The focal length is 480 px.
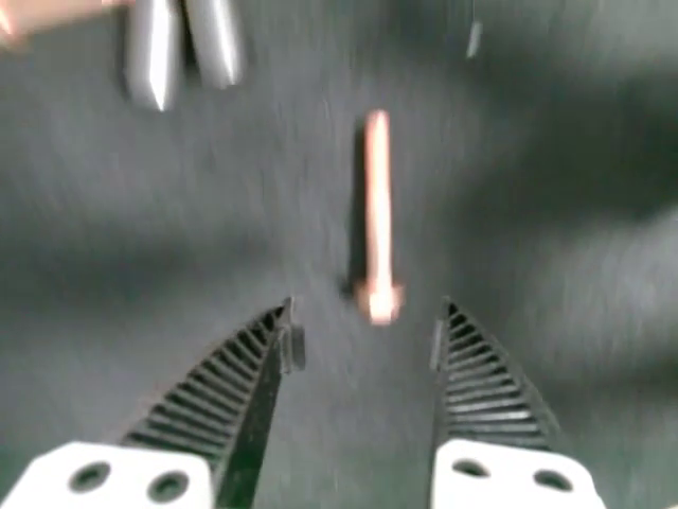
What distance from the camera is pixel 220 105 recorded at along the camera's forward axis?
176mm

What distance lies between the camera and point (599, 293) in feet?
0.618

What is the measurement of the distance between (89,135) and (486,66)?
0.482 feet

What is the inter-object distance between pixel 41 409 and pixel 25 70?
14.4 cm

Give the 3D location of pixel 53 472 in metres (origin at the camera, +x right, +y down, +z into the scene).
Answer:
(-0.040, 0.032, 0.069)

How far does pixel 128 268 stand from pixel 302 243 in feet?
0.236

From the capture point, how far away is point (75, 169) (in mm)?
186

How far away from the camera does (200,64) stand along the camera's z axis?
166mm

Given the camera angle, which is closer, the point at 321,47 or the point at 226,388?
the point at 226,388

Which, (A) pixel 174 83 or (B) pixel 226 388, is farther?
(A) pixel 174 83

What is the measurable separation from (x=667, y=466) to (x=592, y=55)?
0.175 m

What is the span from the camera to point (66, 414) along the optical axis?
0.709ft

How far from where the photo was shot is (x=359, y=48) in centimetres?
16.8

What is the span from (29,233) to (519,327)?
0.200 metres

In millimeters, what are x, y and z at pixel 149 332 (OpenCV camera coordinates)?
(-76, 35, 203)

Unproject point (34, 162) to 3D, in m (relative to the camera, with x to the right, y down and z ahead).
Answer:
(-0.114, -0.033, 0.186)

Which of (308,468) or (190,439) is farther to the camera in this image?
(308,468)

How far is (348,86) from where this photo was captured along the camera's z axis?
17.2 cm

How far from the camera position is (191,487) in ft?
0.223

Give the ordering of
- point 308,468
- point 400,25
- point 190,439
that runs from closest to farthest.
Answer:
point 190,439, point 400,25, point 308,468

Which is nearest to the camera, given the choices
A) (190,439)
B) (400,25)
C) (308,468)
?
(190,439)

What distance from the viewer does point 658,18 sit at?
0.160m

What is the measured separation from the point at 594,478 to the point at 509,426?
0.162 metres
